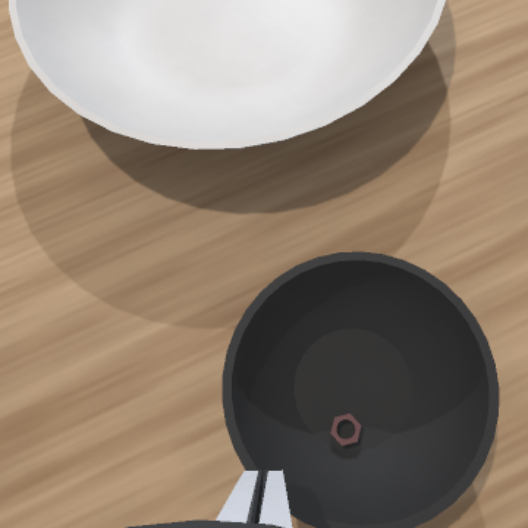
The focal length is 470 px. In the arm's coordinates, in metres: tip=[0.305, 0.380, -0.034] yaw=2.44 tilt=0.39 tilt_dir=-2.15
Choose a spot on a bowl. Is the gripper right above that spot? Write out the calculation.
Bowl: pixel (370, 371)
Where the gripper would land: (269, 477)
Gap right in the image ≈ 0.034 m
Gap up in the image ≈ 0.033 m
Image right, in the arm's axes = (cos(yaw), sin(yaw)) = (cos(2.44), sin(2.44)) = (-0.764, 0.645)
Image up, in the arm's axes = (-sin(yaw), cos(yaw)) = (-0.645, -0.764)
Move = gap right × image right + gap up × image up = 0.034 × (-0.764, 0.645) + 0.033 × (-0.645, -0.764) = (-0.047, -0.003) m
New position = tip + move = (0.305, 0.380) + (-0.047, -0.003) = (0.258, 0.377) m
Distance to move = √((-0.047)² + (-0.003)²) = 0.047 m
Lined up (within 0.02 m)? 0.047 ≥ 0.02, so no
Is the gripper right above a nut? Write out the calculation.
Nut: pixel (351, 439)
Where the gripper would land: (269, 477)
Gap right in the image ≈ 0.026 m
Gap up in the image ≈ 0.009 m
Image right, in the arm's axes = (cos(yaw), sin(yaw)) = (cos(2.44), sin(2.44)) = (-0.764, 0.645)
Image up, in the arm's axes = (-sin(yaw), cos(yaw)) = (-0.645, -0.764)
Move = gap right × image right + gap up × image up = 0.026 × (-0.764, 0.645) + 0.009 × (-0.645, -0.764) = (-0.026, 0.010) m
New position = tip + move = (0.305, 0.380) + (-0.026, 0.010) = (0.279, 0.390) m
Distance to move = √((-0.026)² + 0.010²) = 0.028 m
Lined up (within 0.02 m)? 0.028 ≥ 0.02, so no
